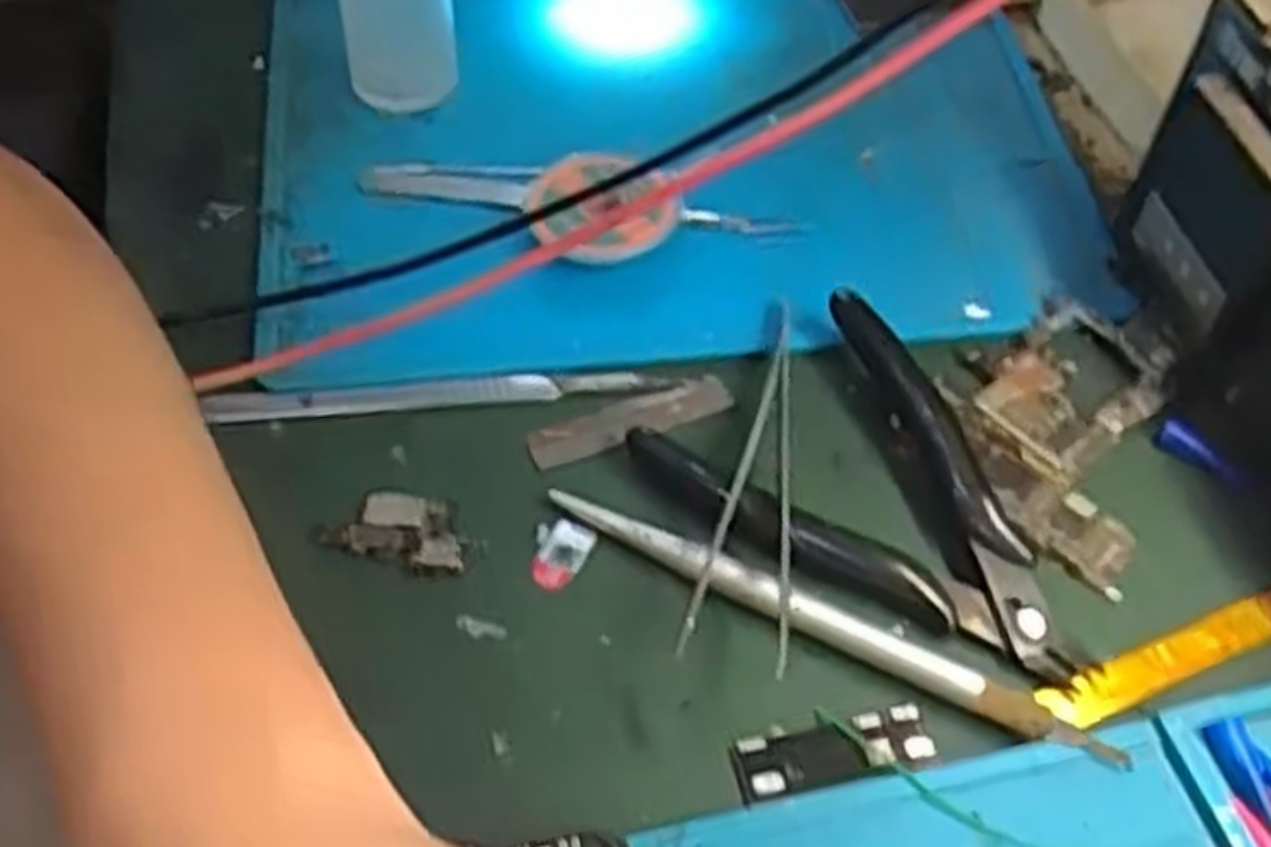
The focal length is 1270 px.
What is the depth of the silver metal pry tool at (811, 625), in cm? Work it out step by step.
Opposite edges: (547, 493), (1124, 764)
Actual size across the view: about 14.9 cm
Size in pixels = sqrt((1124 - 547)^2 + (764 - 493)^2) = 637 px
Distance = focal length * actual size / size in pixels = 1270 * 14.9 / 637 = 29.7 cm
